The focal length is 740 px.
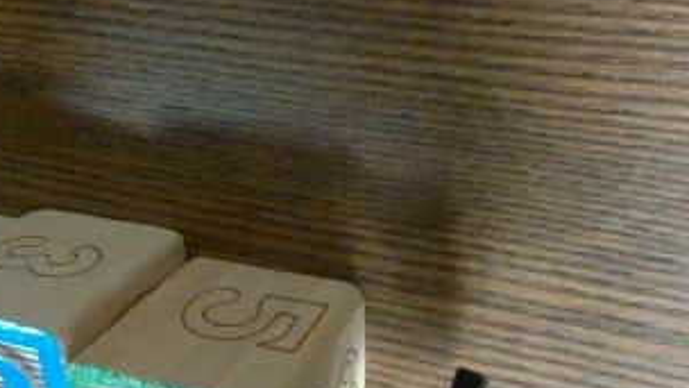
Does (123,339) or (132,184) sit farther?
(132,184)

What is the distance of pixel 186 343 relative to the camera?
9.7cm

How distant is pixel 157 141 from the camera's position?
114 millimetres

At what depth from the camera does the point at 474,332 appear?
0.107 m

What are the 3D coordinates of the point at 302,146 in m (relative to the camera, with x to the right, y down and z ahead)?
(-0.006, -0.007, 0.105)

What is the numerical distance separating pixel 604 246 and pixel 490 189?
1.6 centimetres

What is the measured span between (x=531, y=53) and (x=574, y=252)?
27mm

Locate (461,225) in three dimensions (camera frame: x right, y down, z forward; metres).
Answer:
(0.016, 0.004, 0.102)

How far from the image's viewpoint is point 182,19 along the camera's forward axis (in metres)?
0.104

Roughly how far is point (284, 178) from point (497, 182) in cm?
3.1

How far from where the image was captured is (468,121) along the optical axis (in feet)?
0.313

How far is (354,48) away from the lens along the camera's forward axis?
0.097m

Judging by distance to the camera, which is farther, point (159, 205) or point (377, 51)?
point (159, 205)

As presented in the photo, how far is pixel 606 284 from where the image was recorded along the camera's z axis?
0.097m

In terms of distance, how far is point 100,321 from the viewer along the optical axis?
0.100 m

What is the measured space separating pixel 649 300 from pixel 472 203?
0.026m

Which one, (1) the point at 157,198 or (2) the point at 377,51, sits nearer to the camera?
(2) the point at 377,51

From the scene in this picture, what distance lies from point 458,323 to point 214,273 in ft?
0.125

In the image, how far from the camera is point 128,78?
111 millimetres

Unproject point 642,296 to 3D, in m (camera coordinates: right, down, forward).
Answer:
(0.039, 0.013, 0.096)

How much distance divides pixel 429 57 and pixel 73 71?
5.7 centimetres
